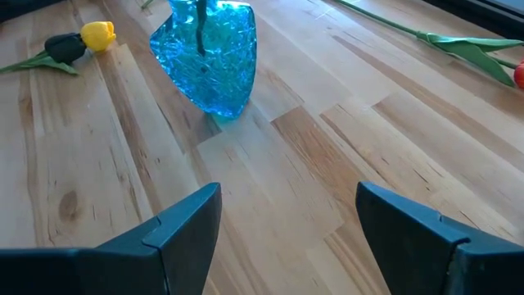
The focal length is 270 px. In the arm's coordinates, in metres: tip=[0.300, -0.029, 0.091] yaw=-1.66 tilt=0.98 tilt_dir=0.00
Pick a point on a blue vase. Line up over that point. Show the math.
Blue vase: pixel (209, 52)
Where the gripper would land: (302, 255)
Gap right in the image ≈ -0.059 m
Gap up in the image ≈ 0.131 m
Image right, in the arm's axes = (cos(yaw), sin(yaw)) = (cos(-1.66), sin(-1.66)) = (-0.089, -0.996)
Image up, in the arm's axes = (-sin(yaw), cos(yaw)) = (0.996, -0.089)
Move = gap right · image right + gap up · image up = -0.059 · (-0.089, -0.996) + 0.131 · (0.996, -0.089) = (0.136, 0.047) m
Target = tip + move = (0.300, -0.029) + (0.136, 0.047) = (0.436, 0.018) m
Distance to move = √(0.136² + 0.047²) = 0.144 m
Lined up before the move (within 0.02 m)? 0.144 ≥ 0.02, so no
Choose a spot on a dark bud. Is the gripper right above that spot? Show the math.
Dark bud: pixel (65, 48)
Where the gripper would land: (302, 255)
Gap right in the image ≈ -0.286 m
Gap up in the image ≈ 0.257 m
Image right, in the arm's axes = (cos(yaw), sin(yaw)) = (cos(-1.66), sin(-1.66)) = (-0.089, -0.996)
Image up, in the arm's axes = (-sin(yaw), cos(yaw)) = (0.996, -0.089)
Move = gap right · image right + gap up · image up = -0.286 · (-0.089, -0.996) + 0.257 · (0.996, -0.089) = (0.281, 0.262) m
Target = tip + move = (0.300, -0.029) + (0.281, 0.262) = (0.581, 0.233) m
Distance to move = √(0.281² + 0.262²) = 0.384 m
Lined up (within 0.02 m)? 0.384 ≥ 0.02, so no
